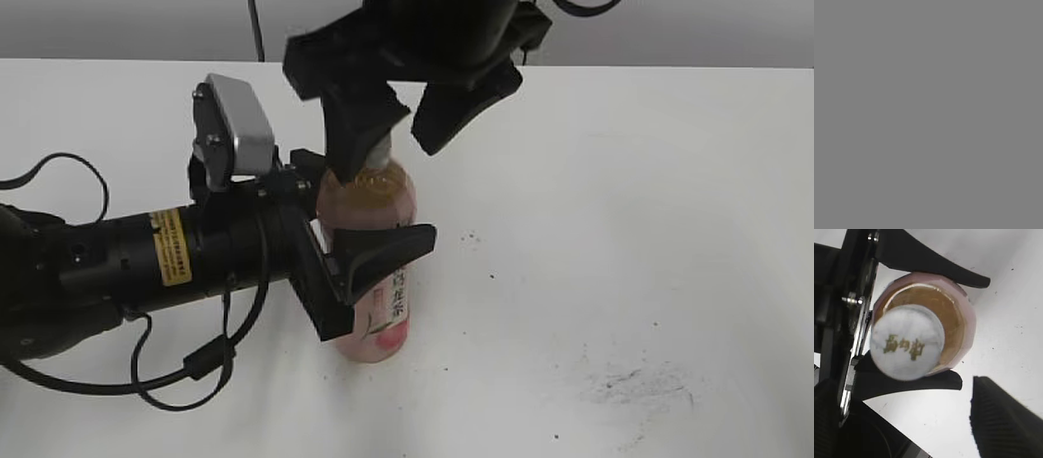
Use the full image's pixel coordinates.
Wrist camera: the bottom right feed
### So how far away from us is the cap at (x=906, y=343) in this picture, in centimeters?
10.2 centimeters.

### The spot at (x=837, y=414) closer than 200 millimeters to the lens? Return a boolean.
True

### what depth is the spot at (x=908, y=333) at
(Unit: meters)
0.102 meters.

